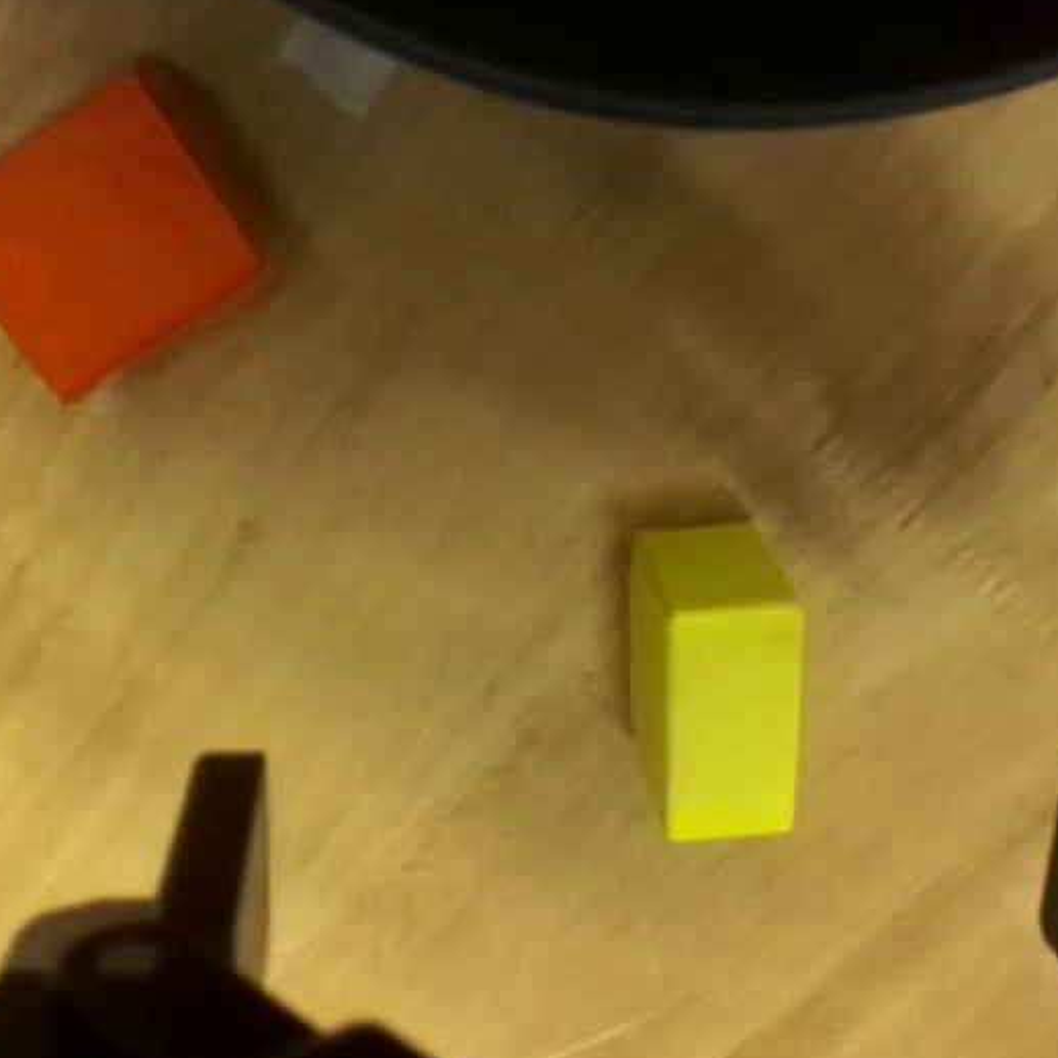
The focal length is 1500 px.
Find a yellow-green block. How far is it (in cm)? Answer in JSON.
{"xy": [715, 610], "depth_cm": 20.3}
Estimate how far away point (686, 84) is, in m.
0.131
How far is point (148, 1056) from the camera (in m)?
0.103
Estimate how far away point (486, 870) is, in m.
0.249
